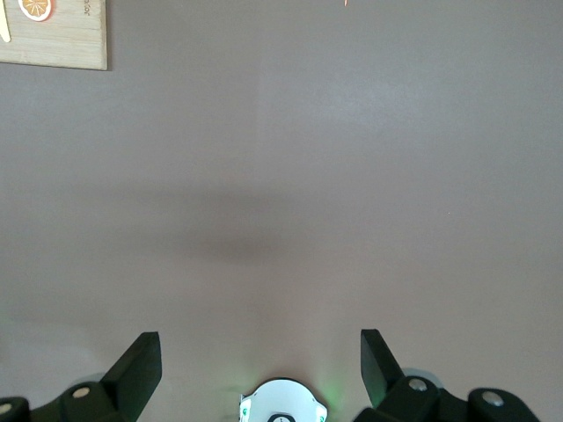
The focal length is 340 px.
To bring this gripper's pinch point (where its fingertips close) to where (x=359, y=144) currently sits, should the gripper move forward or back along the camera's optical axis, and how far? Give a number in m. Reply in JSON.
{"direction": "forward", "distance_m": 0.451}

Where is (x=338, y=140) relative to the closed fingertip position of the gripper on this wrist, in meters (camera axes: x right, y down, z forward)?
(0.109, -0.190, 0.452)

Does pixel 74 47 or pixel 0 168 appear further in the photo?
pixel 0 168

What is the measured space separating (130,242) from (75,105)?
0.913 ft

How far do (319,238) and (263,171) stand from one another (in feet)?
0.547

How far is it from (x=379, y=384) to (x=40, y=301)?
2.725ft

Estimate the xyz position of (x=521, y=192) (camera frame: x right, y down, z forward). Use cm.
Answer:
(43.2, -3.5, 61.4)

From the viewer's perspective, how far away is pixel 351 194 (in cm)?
63.5

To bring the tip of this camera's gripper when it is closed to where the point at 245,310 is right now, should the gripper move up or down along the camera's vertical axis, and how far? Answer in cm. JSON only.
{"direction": "down", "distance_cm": 14.3}

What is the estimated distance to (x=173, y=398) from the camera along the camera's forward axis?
75.8 cm

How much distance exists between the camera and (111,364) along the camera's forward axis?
748mm

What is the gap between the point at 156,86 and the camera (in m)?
0.615

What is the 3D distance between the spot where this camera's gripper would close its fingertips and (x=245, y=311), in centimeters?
55.9

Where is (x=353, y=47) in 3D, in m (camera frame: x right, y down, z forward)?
(0.119, -0.284, 0.581)

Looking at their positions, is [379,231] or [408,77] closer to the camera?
[408,77]

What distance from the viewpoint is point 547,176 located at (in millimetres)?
605

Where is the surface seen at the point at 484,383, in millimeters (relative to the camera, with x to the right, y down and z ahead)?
(417, 356, 700)

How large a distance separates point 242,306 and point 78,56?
55.9cm

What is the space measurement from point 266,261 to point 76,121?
0.450 metres

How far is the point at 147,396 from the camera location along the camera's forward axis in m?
0.135

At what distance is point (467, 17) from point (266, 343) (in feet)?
2.318

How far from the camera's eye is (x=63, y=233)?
0.687m

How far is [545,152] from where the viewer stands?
23.47 inches

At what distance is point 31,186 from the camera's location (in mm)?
670

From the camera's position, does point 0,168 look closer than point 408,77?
No
